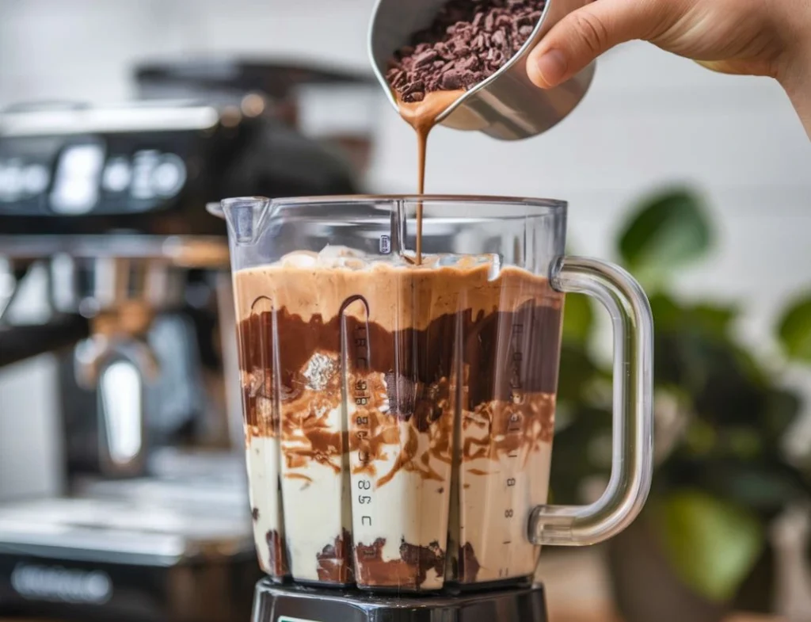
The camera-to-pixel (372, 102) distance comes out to 128.1 centimetres.
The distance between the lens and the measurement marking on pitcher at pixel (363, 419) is 72.1 centimetres.
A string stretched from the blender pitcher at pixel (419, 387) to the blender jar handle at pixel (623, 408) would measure 9.1 centimetres.
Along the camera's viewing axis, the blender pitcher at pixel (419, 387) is 71.8 centimetres out.
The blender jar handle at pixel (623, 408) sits 73.4 centimetres from the camera.
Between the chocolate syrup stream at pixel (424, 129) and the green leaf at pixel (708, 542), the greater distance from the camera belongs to the green leaf.
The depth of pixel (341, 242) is 73.3 centimetres.
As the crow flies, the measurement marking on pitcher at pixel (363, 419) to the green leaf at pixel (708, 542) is 48.3 centimetres.
